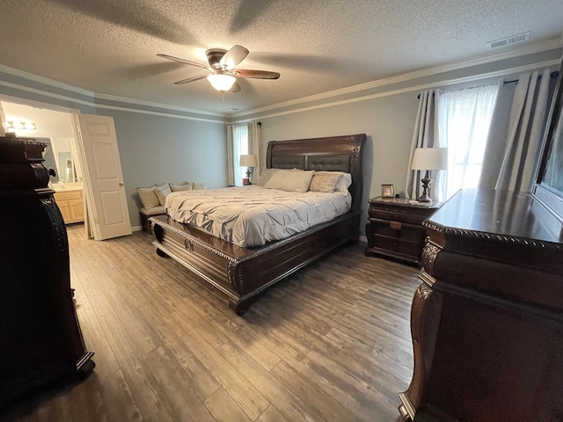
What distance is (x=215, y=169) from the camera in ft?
19.2

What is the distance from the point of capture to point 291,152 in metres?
4.37

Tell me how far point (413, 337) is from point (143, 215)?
16.2 feet

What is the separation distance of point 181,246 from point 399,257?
2873mm

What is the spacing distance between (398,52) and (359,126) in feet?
4.20

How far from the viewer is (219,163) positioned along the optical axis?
5898 mm

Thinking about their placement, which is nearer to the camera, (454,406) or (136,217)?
(454,406)

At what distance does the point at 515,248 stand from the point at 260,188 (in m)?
3.40

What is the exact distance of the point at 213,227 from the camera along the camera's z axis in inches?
96.0

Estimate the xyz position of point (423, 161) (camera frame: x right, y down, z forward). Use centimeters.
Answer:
(173, -60, 273)

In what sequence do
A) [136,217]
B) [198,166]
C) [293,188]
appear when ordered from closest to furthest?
[293,188]
[136,217]
[198,166]

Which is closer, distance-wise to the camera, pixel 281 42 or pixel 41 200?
pixel 41 200

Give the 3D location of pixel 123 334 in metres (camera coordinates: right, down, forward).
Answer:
(-1.30, 1.02, 1.85)

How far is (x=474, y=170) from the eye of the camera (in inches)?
112

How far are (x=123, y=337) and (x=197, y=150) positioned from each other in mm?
4422

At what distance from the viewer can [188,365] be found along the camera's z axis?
5.13 feet

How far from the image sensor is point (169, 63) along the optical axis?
8.86 ft

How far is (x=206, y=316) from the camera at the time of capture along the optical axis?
6.77 feet

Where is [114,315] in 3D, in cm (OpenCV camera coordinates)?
(-155, 97, 209)

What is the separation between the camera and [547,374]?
77 centimetres

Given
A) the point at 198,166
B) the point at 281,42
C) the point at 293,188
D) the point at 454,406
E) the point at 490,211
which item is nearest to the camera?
the point at 454,406

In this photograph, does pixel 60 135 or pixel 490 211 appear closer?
pixel 490 211

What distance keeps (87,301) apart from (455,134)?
4690 millimetres
